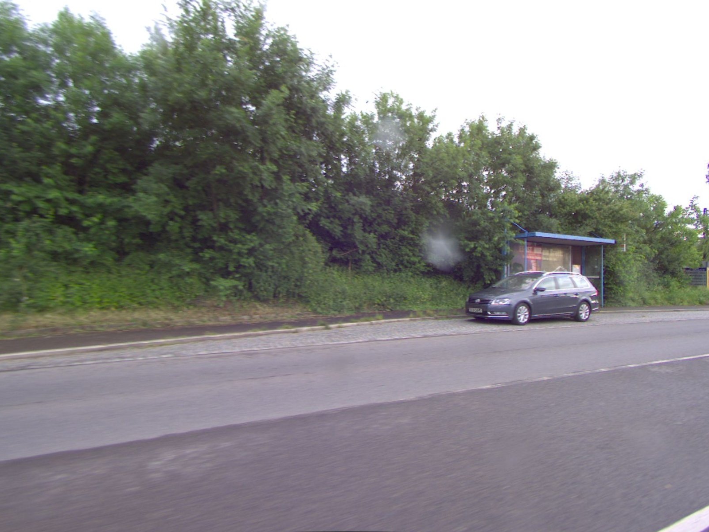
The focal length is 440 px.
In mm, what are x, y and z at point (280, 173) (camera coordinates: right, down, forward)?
(-2162, -2583, 12717)

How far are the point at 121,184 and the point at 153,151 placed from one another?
1.23m

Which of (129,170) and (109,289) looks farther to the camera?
(129,170)

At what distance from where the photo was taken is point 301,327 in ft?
33.4

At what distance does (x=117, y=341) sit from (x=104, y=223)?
437cm

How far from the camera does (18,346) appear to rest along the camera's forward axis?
6.87 meters

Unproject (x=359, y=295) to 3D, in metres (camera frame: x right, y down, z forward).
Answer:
(0.17, 0.94, 14.47)

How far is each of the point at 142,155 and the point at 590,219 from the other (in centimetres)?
1785

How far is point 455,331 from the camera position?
379 inches

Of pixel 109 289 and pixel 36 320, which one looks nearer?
pixel 36 320

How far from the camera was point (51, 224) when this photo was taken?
1054 cm

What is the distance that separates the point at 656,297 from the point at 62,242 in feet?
81.3

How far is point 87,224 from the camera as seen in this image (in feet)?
36.7

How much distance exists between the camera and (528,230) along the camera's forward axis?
16761 mm

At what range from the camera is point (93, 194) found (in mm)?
10324

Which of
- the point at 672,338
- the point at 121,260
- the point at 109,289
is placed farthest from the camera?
the point at 121,260

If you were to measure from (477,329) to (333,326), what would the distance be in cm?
332

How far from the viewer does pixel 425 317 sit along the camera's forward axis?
12431mm

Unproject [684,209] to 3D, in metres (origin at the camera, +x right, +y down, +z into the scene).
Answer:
(21.07, -3.48, 28.13)

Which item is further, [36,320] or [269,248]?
[269,248]

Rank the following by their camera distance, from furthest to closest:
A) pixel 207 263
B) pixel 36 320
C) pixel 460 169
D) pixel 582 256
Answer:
pixel 582 256 → pixel 460 169 → pixel 207 263 → pixel 36 320

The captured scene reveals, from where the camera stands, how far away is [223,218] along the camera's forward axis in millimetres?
12594

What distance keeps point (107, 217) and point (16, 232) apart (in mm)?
1827
